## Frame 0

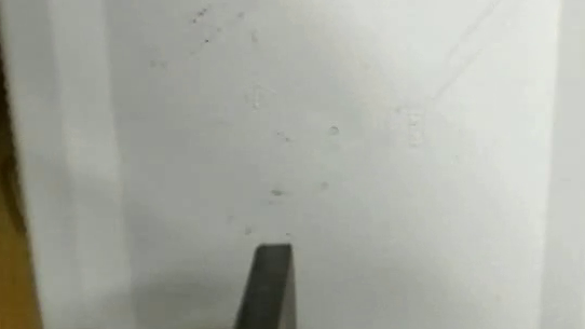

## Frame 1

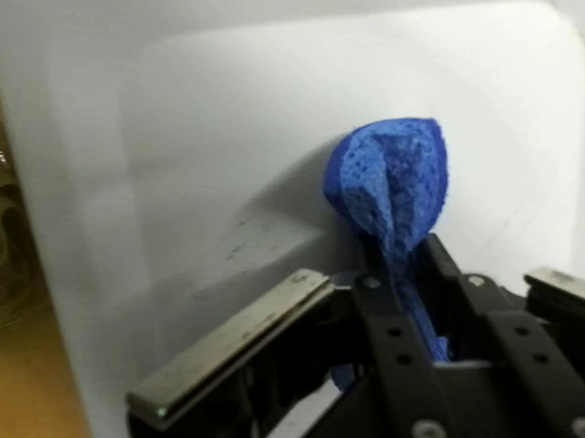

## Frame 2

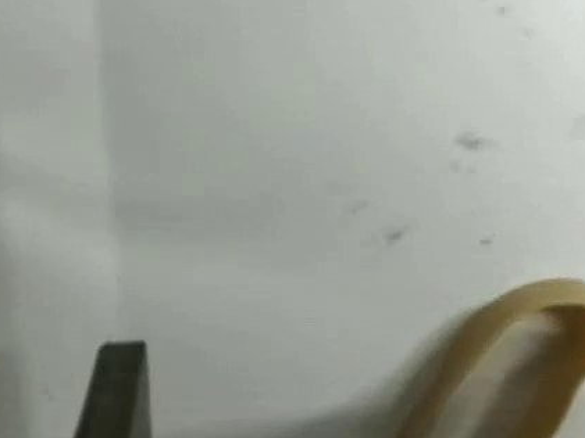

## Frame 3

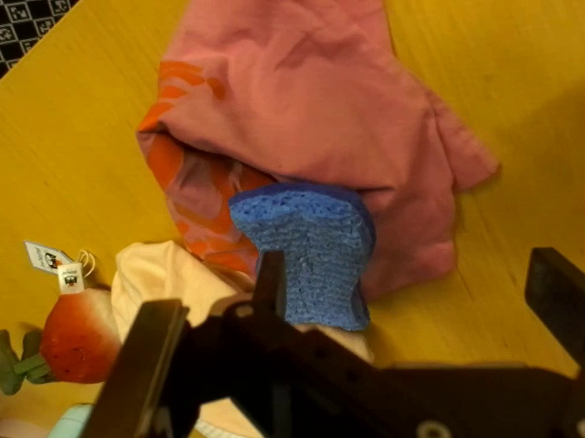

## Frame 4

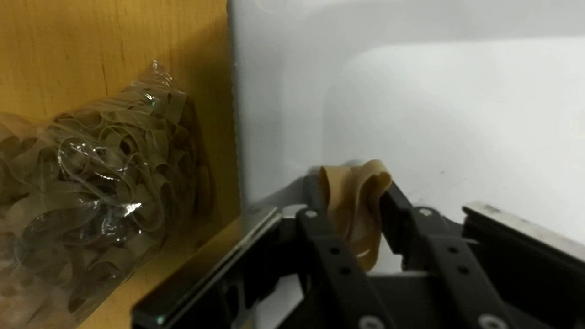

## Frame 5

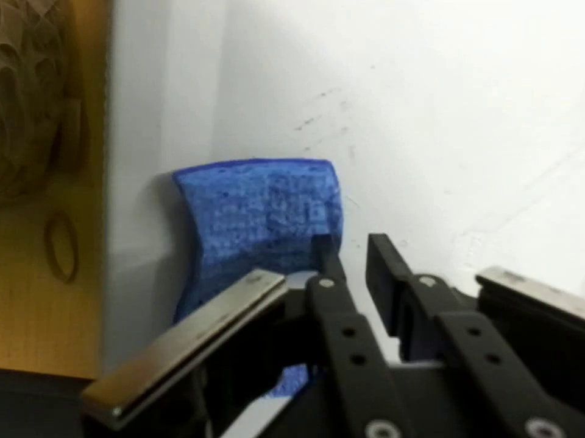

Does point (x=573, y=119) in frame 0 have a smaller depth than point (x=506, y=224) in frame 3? nope
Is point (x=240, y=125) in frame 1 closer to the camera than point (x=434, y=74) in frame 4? nope
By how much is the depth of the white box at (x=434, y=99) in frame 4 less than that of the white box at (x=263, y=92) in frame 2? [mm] 27 mm
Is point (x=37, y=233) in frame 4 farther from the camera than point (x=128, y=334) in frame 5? nope
